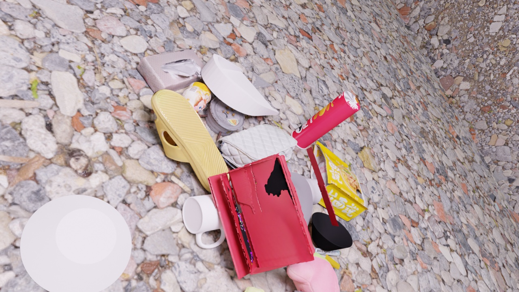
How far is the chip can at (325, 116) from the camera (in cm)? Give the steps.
Edge pixels: (295, 140), (355, 96)
Real size across the line of sight ≈ 22.0 cm
Apparent size = sqrt((355 - 295)^2 + (140 - 96)^2) = 74 px
Focal length ≈ 370 px
Distance = focal length * real size / apparent size = 370 * 22.0 / 74 = 110.0 cm
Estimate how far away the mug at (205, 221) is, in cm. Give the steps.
Edge pixels: (194, 196), (212, 248)
Real size across the line of sight ≈ 11.5 cm
Apparent size = sqrt((212 - 194)^2 + (248 - 196)^2) = 55 px
Distance = focal length * real size / apparent size = 370 * 11.5 / 55 = 77.4 cm
